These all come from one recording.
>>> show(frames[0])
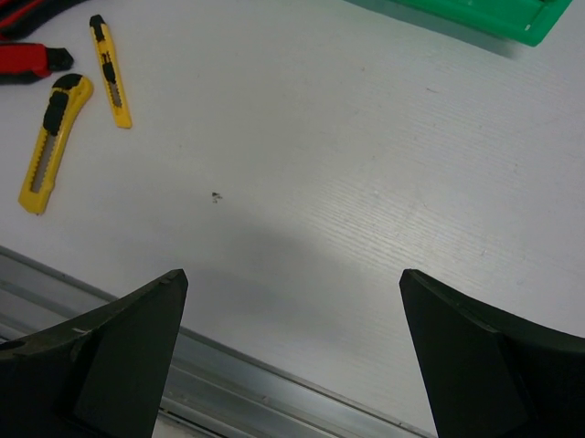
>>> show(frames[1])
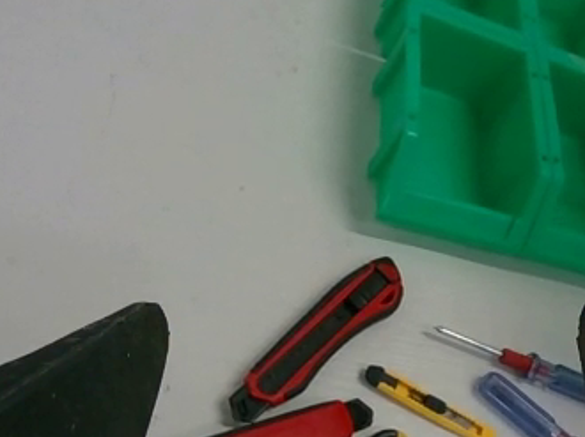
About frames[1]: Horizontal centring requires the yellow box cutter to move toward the left.
